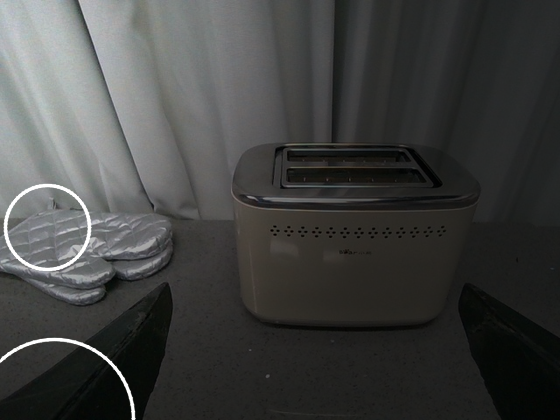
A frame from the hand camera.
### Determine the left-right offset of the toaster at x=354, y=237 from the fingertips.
Approximately 6.3 cm to the right.

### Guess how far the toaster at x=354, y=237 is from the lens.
About 33.4 cm from the camera.

